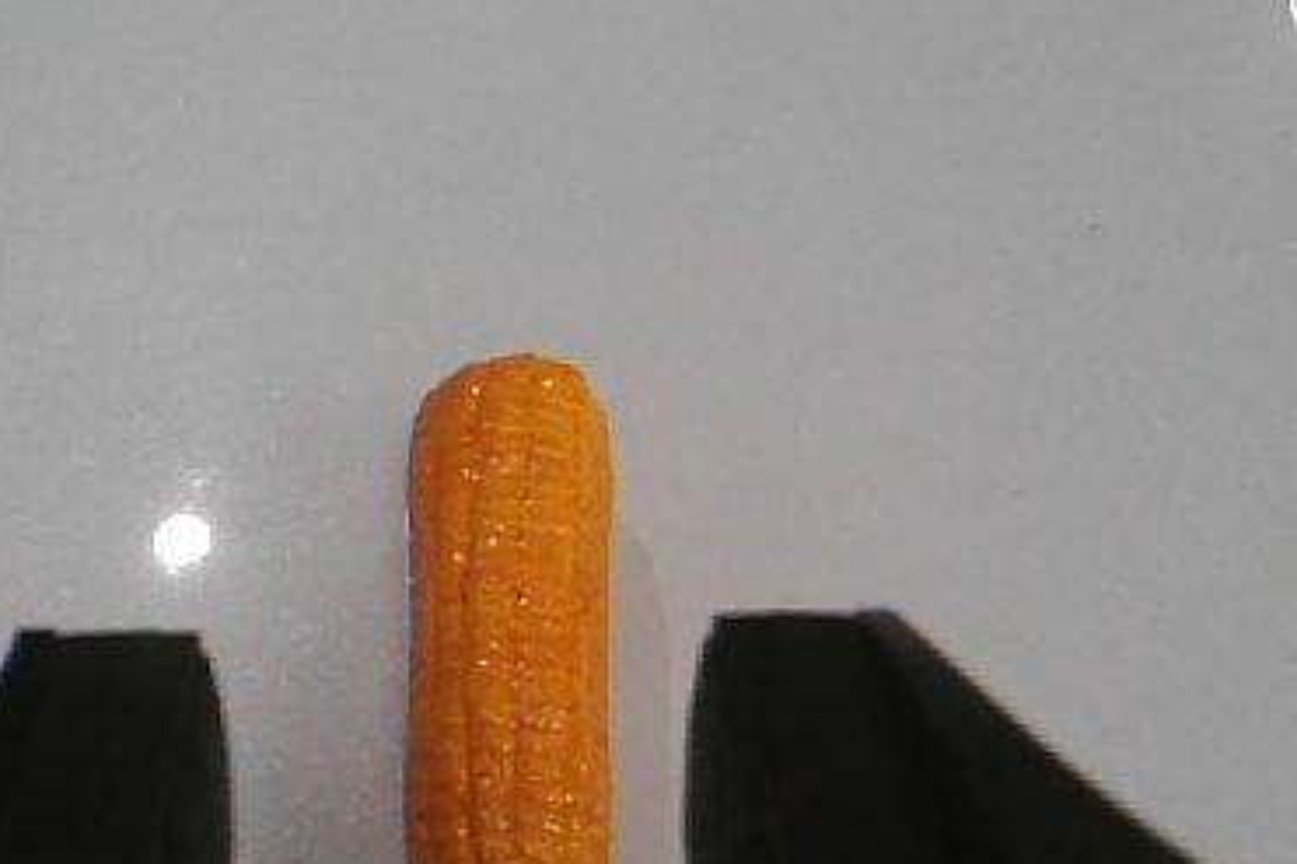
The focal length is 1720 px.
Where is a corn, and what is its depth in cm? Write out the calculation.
Pixel: (512, 480)
Edge pixels: (410, 696), (606, 696)
Size in the image = 606 - 410 = 196 px
Actual size ≈ 3.7 cm
Distance = focal length × actual size / size in the image = 1720 × 3.7 / 196 = 32.5 cm
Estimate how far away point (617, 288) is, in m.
0.43
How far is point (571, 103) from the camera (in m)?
0.48
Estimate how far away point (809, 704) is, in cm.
10.4
